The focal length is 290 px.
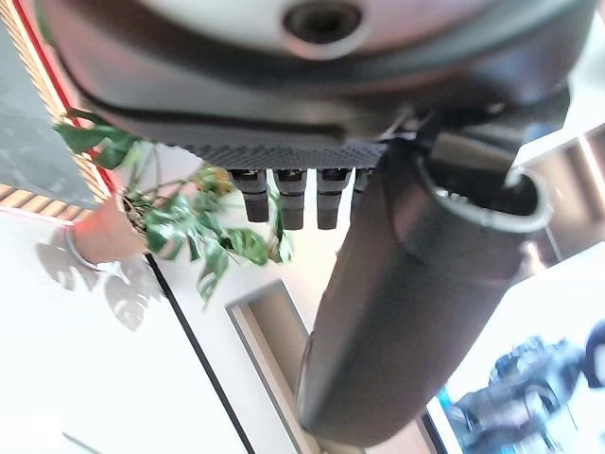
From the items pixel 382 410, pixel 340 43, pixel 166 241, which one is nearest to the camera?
pixel 340 43

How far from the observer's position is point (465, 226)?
0.167 feet

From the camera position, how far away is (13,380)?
654 millimetres

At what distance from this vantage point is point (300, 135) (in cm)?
5.8

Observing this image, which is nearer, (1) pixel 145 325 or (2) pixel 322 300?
(2) pixel 322 300

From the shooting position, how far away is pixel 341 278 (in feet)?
0.26

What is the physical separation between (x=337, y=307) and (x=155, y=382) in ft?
4.03

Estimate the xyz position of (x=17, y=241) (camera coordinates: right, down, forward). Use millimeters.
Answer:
(-863, 7, 813)

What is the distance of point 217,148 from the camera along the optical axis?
0.263 feet

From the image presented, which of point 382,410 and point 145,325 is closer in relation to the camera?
point 382,410

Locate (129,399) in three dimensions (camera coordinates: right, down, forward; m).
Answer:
(-0.597, 0.517, 0.912)

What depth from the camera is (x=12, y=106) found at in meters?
0.98

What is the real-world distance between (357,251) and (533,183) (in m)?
0.04

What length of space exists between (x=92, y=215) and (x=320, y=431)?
1.18m

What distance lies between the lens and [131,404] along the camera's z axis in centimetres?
91.1

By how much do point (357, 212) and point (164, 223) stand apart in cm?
94.6

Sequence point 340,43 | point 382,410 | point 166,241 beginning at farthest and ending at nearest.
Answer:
point 166,241 → point 382,410 → point 340,43

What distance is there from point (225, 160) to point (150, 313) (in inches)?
51.46

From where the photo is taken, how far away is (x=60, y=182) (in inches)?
41.24

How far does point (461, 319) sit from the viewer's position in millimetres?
60

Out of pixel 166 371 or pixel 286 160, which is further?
pixel 166 371

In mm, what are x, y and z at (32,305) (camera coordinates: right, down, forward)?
(-780, 182, 776)

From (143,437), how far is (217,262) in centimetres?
59.2
